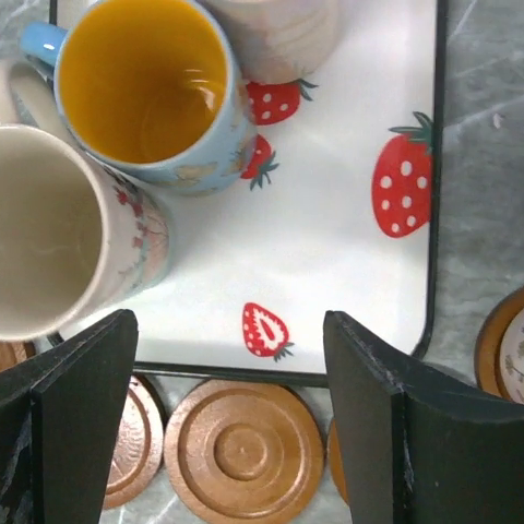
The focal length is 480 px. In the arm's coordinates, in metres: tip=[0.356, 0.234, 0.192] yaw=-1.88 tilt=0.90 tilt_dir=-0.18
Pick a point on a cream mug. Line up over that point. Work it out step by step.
Cream mug: at (40, 231)
Going straight down, the gripper lands at: (282, 291)
Gap right in the image ≈ -0.130 m
Gap up in the image ≈ 0.037 m
Image right, in the arm's axes = (cos(yaw), sin(yaw)) = (cos(-1.88), sin(-1.88)) = (-0.304, -0.953)
Image up, in the arm's axes = (-sin(yaw), cos(yaw)) = (0.953, -0.304)
Move = gap right × image right + gap up × image up = -0.130 × (-0.304, -0.953) + 0.037 × (0.953, -0.304) = (0.075, 0.113) m
Goal = tip + move = (0.356, 0.234) + (0.075, 0.113) = (0.431, 0.347) m
Length of the move = √(0.075² + 0.113²) = 0.136 m
Lined up to begin with (within 0.02 m)? 0.136 ≥ 0.02, so no
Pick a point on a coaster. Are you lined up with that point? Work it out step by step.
Coaster: at (243, 441)
Going straight down, the gripper lands at: (282, 291)
Gap right in the image ≈ -0.027 m
Gap up in the image ≈ -0.103 m
Image right, in the arm's axes = (cos(yaw), sin(yaw)) = (cos(-1.88), sin(-1.88)) = (-0.304, -0.953)
Image up, in the arm's axes = (-sin(yaw), cos(yaw)) = (0.953, -0.304)
Move = gap right × image right + gap up × image up = -0.027 × (-0.304, -0.953) + (-0.103) × (0.953, -0.304) = (-0.090, 0.057) m
Goal = tip + move = (0.356, 0.234) + (-0.090, 0.057) = (0.266, 0.291) m
Length of the move = √((-0.090)² + 0.057²) = 0.107 m
Lined up (within 0.02 m)? 0.107 ≥ 0.02, so no
